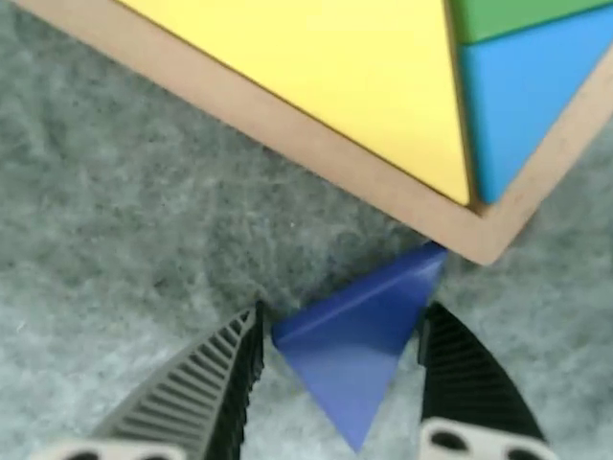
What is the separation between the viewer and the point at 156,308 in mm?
117

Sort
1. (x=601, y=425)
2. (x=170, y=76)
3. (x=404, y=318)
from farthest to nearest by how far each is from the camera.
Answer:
(x=601, y=425) → (x=404, y=318) → (x=170, y=76)

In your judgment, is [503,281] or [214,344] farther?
[503,281]

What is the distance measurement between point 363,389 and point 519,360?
0.164 ft

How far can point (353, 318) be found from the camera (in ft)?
0.37

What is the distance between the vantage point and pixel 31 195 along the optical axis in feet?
0.34

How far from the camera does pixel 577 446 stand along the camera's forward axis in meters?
0.15

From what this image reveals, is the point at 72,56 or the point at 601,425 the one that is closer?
the point at 72,56

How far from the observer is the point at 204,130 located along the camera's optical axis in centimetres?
9.8

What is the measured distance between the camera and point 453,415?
0.08 metres

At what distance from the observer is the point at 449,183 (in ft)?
0.34

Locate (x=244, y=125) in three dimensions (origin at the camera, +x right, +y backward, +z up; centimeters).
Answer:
(-1.3, -9.2, 2.3)

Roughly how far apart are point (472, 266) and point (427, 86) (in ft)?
0.17

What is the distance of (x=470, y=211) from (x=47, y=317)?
11.4 centimetres

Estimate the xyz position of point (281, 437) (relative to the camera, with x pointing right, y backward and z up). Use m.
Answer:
(-0.008, -0.139, -0.065)

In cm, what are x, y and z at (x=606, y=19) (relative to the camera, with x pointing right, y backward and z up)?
(6.2, -8.8, 4.4)

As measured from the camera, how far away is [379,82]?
3.59 inches

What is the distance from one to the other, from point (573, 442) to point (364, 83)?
145 millimetres

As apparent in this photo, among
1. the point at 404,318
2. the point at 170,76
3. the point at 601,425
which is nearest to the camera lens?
the point at 170,76

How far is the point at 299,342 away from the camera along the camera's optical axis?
4.52 inches

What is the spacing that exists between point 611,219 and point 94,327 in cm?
14.1

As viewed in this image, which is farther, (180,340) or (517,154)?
(180,340)
